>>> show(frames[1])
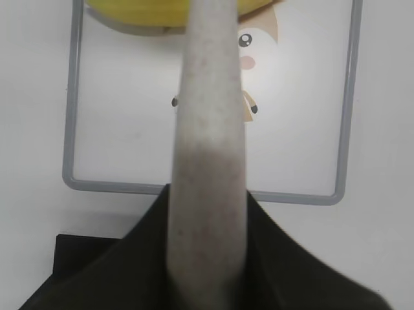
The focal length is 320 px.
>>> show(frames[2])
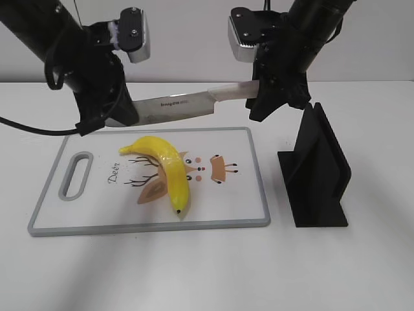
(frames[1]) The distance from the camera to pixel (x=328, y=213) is 26.0 cm.
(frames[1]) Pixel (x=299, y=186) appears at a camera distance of 25.6 cm.
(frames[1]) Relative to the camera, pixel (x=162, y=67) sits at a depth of 24.8 cm.
